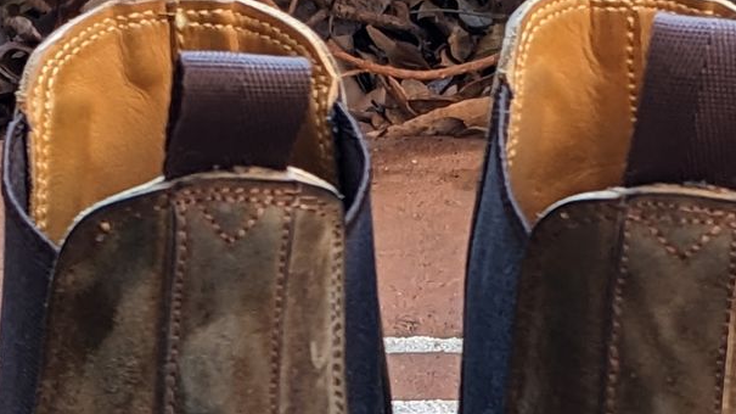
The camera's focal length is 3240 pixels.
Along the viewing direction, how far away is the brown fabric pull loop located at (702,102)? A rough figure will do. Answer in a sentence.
Along the camera's viewing axis, the brown fabric pull loop located at (702,102) is 52 cm out.
